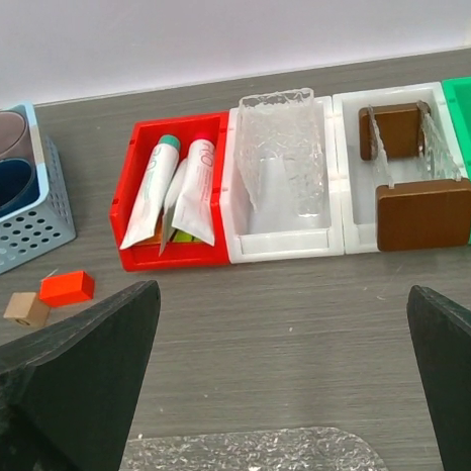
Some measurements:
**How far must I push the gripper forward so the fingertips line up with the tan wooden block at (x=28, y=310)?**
0.160 m.

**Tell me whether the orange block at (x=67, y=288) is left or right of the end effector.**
Left.

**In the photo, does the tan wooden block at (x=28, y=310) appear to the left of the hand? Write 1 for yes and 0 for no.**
1

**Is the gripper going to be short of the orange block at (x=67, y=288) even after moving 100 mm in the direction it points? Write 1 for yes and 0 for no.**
1

